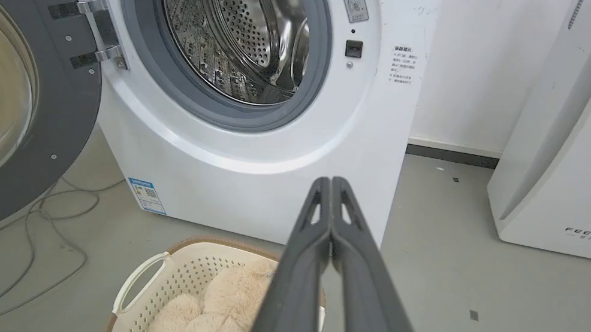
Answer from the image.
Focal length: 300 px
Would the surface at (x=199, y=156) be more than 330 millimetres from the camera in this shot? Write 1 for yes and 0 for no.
1
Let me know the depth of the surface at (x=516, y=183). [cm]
Approx. 62.1 centimetres.
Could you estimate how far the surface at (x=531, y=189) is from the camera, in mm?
Approx. 572 millimetres.
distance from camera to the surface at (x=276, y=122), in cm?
Approx. 50.1 centimetres.
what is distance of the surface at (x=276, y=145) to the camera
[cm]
Approx. 52.8 centimetres.
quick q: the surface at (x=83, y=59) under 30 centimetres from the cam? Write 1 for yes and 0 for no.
0
